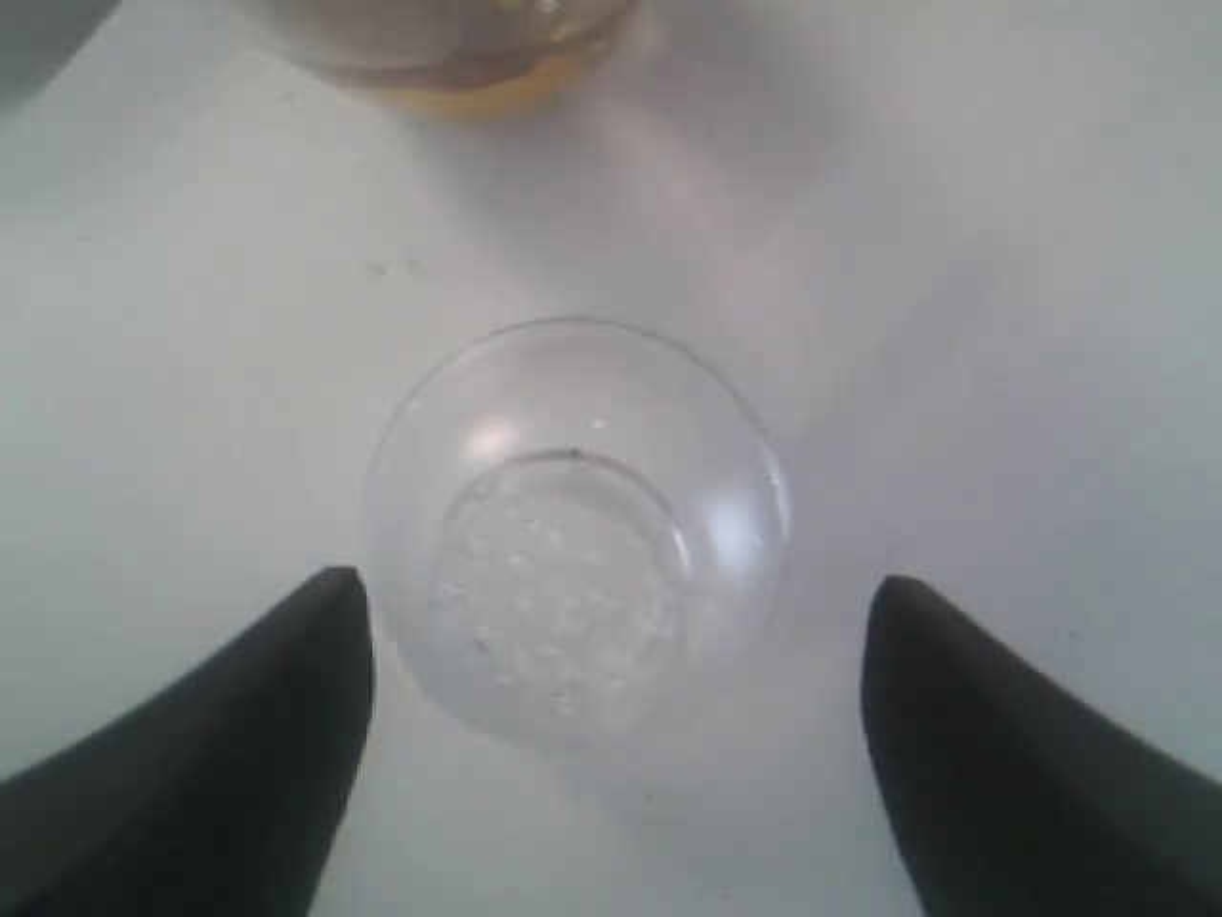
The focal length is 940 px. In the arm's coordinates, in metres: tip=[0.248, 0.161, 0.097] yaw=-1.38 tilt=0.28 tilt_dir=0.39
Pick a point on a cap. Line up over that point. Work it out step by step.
Cap: at (579, 532)
Where the gripper would land: (631, 535)
Gap right in the image ≈ -0.012 m
Gap up in the image ≈ 0.001 m
Image right, in the arm's axes = (cos(yaw), sin(yaw)) = (cos(-1.38), sin(-1.38)) = (0.190, -0.982)
Image up, in the arm's axes = (-sin(yaw), cos(yaw)) = (0.982, 0.190)
Move = gap right × image right + gap up × image up = -0.012 × (0.190, -0.982) + 0.001 × (0.982, 0.190) = (-0.001, 0.012) m
Target = tip + move = (0.248, 0.161) + (-0.001, 0.012) = (0.247, 0.173) m
Length of the move = √((-0.001)² + 0.012²) = 0.012 m
Lined up before the move (within 0.02 m)? 0.012 < 0.02, so yes
